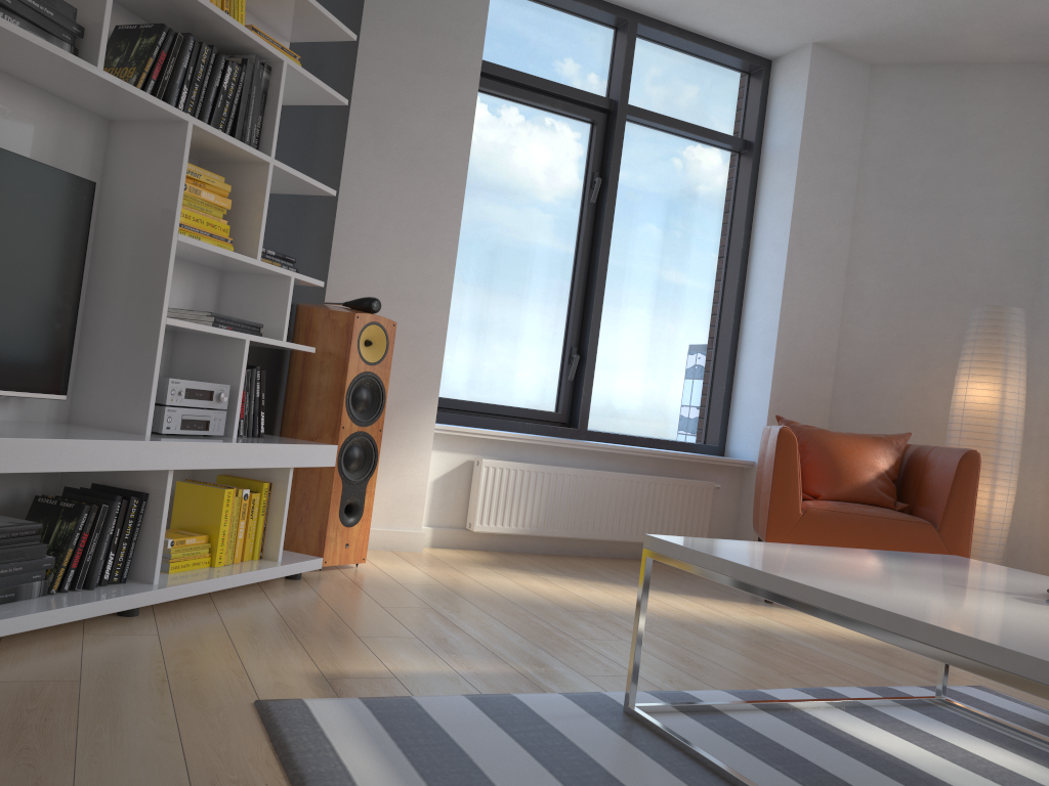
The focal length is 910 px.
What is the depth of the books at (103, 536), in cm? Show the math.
Opposite edges: (107, 496), (85, 589)
True size: about 26.5 cm
Apparent size = sqrt((107 - 85)^2 + (589 - 496)^2) = 96 px
Distance = focal length * true size / apparent size = 910 * 26.5 / 96 = 251.2 cm
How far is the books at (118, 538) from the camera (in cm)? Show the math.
Opposite edges: (109, 488), (117, 583)
True size: about 27.3 cm
Apparent size = sqrt((117 - 109)^2 + (583 - 488)^2) = 95 px
Distance = focal length * true size / apparent size = 910 * 27.3 / 95 = 261.5 cm
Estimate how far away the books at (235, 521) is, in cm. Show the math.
Opposite edges: (242, 488), (231, 563)
True size: about 26.1 cm
Apparent size = sqrt((242 - 231)^2 + (563 - 488)^2) = 76 px
Distance = focal length * true size / apparent size = 910 * 26.1 / 76 = 312.5 cm
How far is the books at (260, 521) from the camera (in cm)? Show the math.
Opposite edges: (247, 478), (240, 560)
True size: about 29.3 cm
Apparent size = sqrt((247 - 240)^2 + (560 - 478)^2) = 82 px
Distance = focal length * true size / apparent size = 910 * 29.3 / 82 = 325.2 cm
